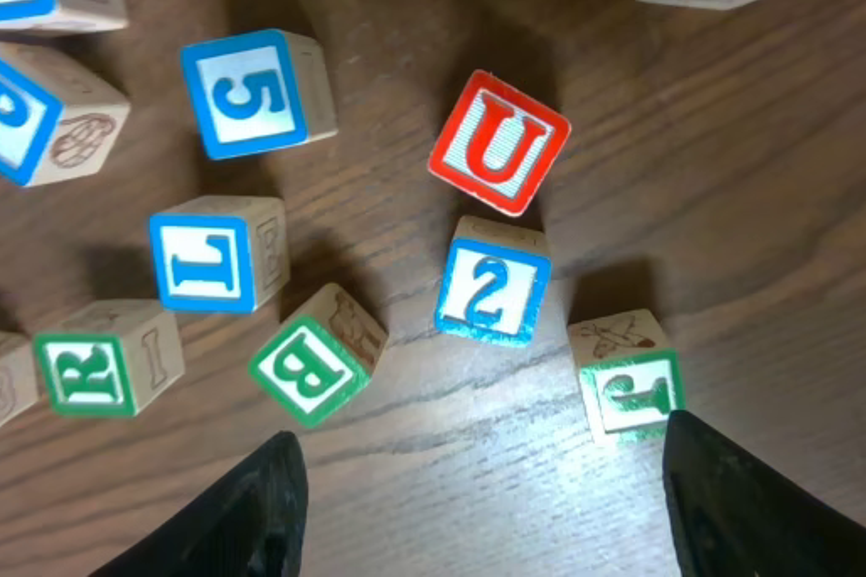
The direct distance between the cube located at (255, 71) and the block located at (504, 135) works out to 2.7 inches.
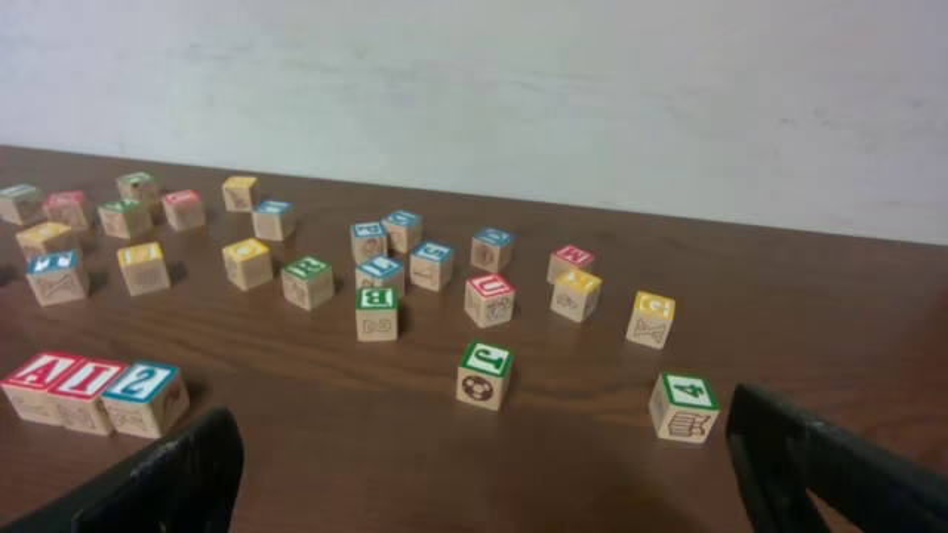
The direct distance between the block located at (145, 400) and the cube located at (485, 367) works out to 7.8 inches.
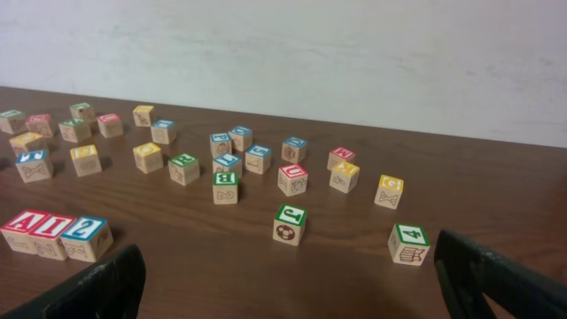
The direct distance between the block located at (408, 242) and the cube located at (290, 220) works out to 4.9 inches.
